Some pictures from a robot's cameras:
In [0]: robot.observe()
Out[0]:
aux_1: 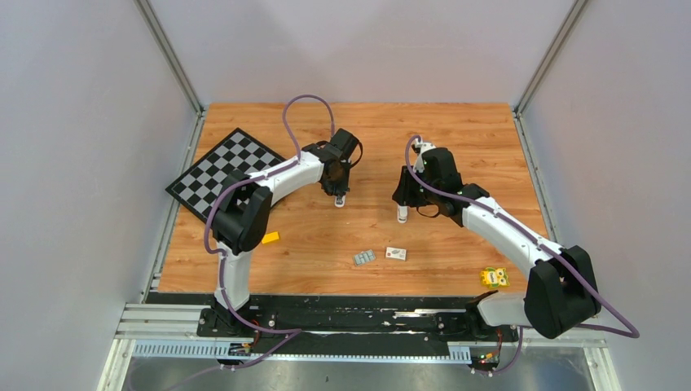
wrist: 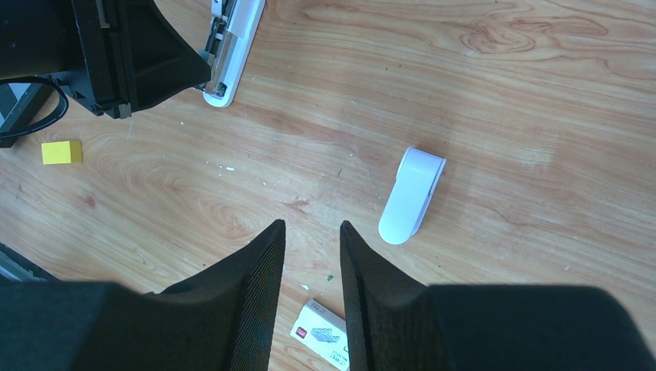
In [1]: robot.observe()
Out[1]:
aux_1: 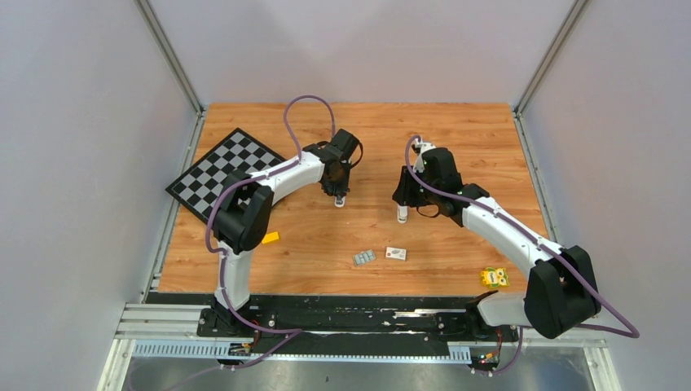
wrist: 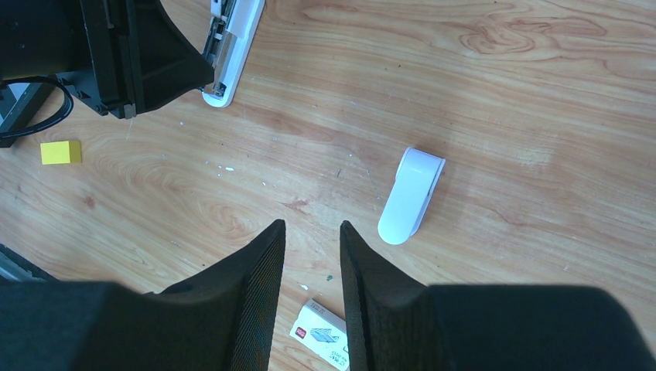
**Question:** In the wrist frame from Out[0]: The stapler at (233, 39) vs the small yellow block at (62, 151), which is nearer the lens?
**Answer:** The stapler.

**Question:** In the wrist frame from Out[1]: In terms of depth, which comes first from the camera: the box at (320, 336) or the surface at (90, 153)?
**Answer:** The box at (320, 336).

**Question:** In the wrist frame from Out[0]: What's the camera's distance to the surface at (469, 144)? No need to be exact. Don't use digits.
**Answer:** Twenty-three centimetres.

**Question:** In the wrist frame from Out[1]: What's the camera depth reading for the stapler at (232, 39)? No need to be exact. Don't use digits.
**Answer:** Twenty-seven centimetres.

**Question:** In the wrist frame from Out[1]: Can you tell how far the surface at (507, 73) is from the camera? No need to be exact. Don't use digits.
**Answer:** Twenty-two centimetres.

